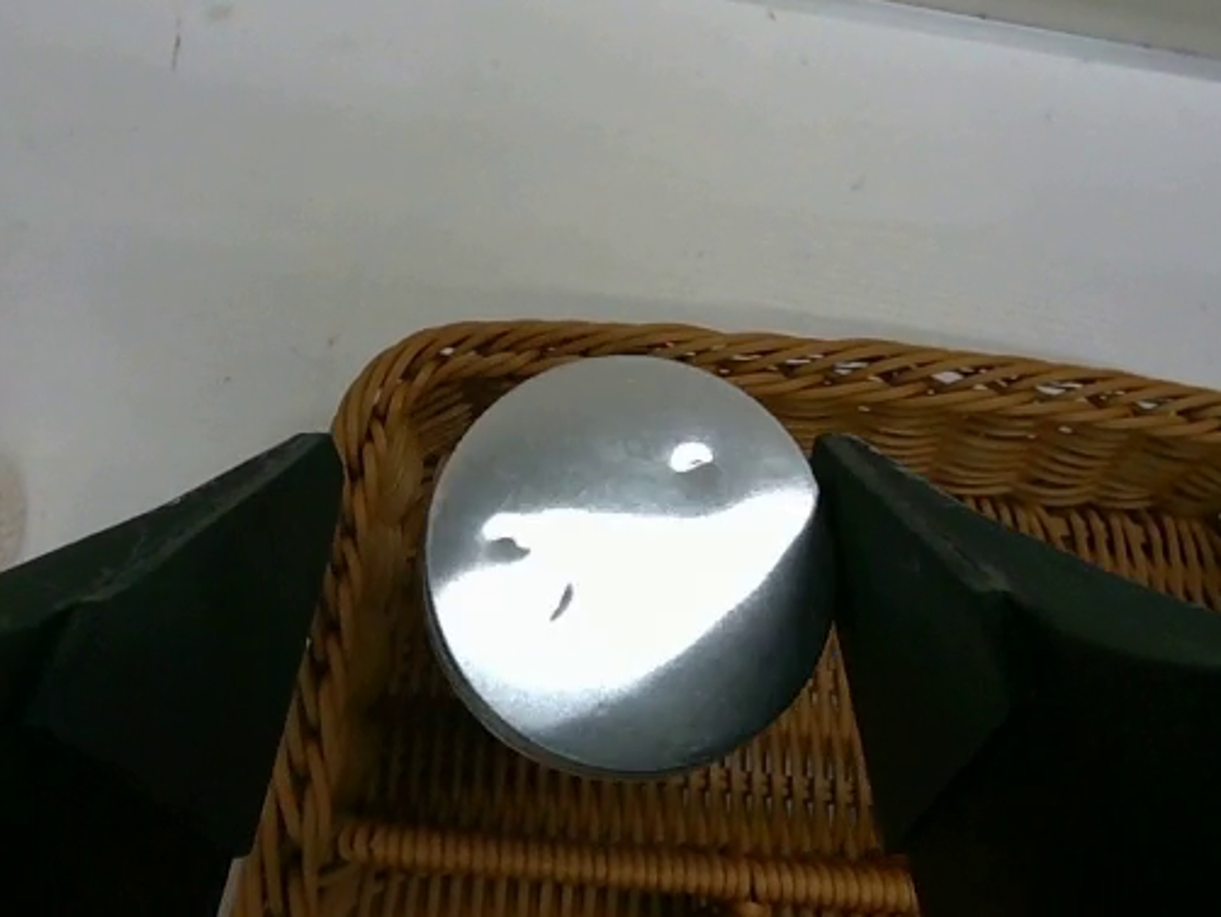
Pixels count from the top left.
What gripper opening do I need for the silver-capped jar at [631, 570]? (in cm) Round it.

6 centimeters

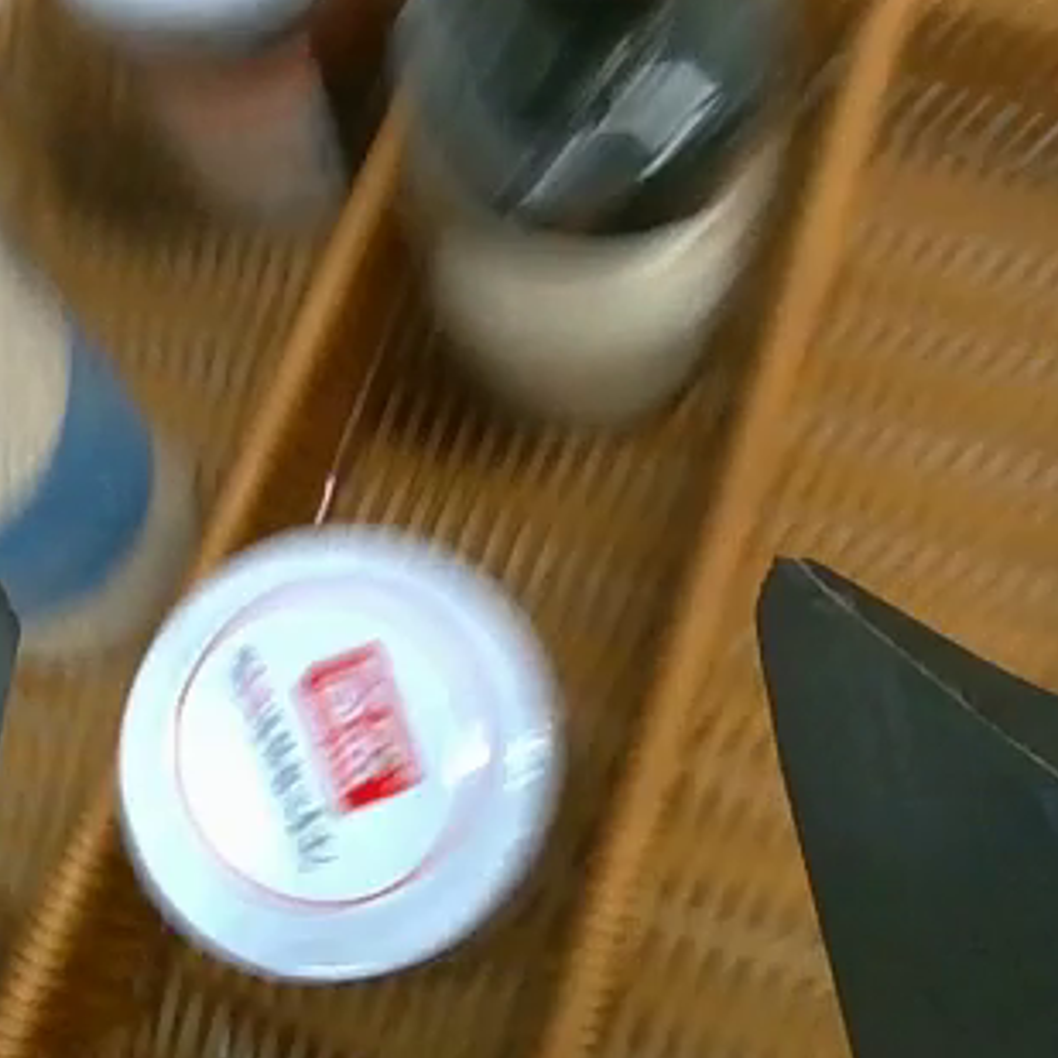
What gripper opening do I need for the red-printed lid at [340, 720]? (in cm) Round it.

6 centimeters

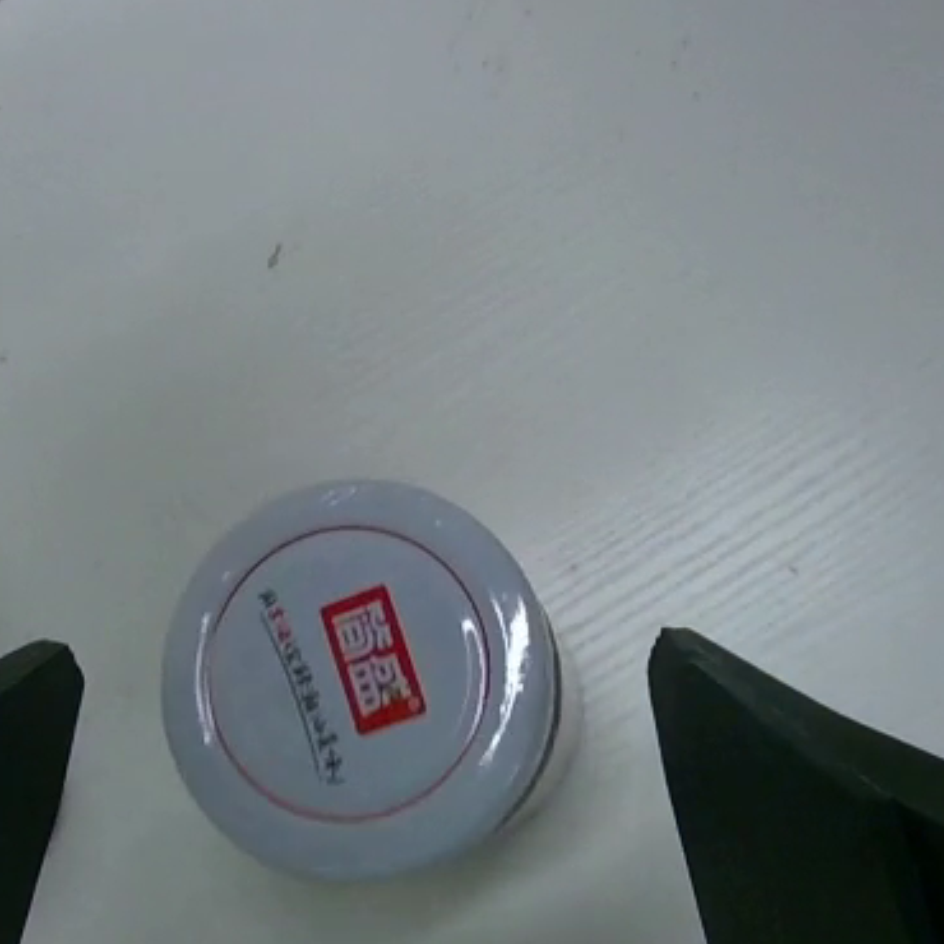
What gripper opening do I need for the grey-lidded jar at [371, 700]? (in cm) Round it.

6 centimeters

